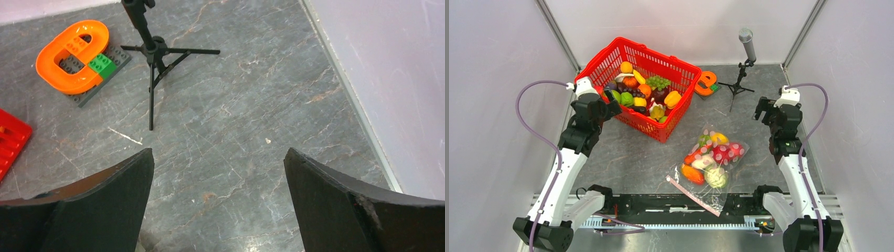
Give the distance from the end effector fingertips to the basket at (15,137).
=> 37.0 centimeters
